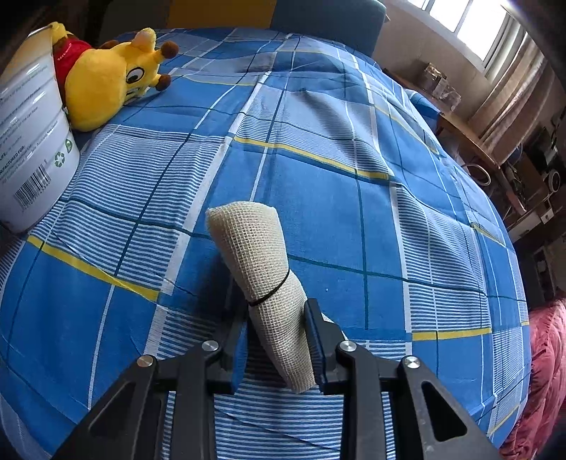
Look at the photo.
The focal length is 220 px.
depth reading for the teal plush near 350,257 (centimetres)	Not in frame
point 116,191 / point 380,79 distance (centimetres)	57.3
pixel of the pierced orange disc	Not found
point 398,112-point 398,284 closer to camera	point 398,284
